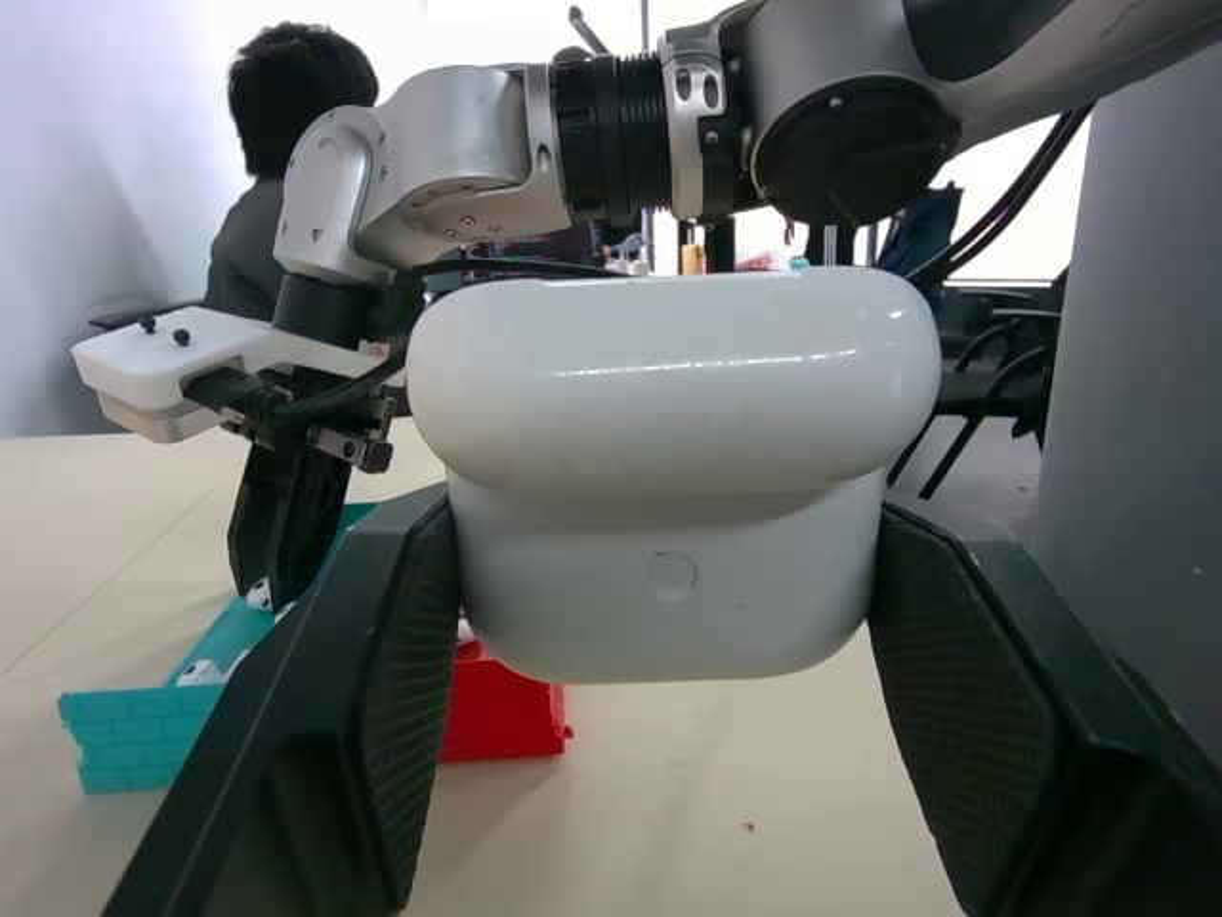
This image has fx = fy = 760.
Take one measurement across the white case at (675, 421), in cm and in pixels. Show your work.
Physical size ≈ 4.6 cm
Endpoints: (670, 279), (685, 678)
Size in the image = sqrt((685 - 670)^2 + (678 - 279)^2) = 399 px
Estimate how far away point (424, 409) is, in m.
0.08
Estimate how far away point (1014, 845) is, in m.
0.06
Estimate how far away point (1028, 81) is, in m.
0.25
